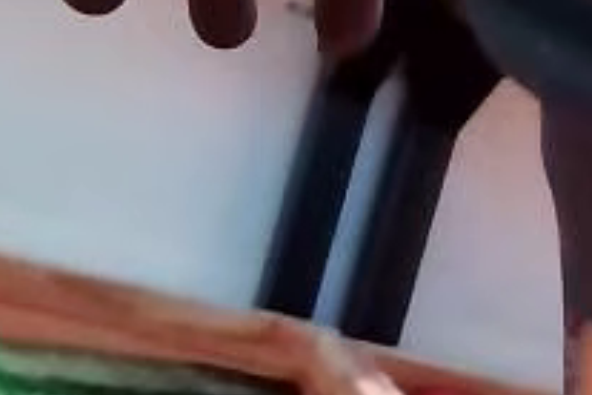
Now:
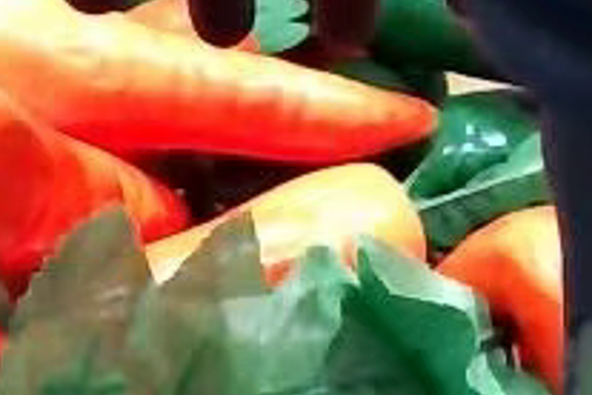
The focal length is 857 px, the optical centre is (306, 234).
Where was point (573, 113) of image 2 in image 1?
on the gripper
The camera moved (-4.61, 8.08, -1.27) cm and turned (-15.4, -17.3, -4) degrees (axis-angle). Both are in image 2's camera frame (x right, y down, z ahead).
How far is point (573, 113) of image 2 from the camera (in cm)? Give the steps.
Match in image 1: it moves with the camera, so can't triangulate
Depth ≈ 5.7 cm
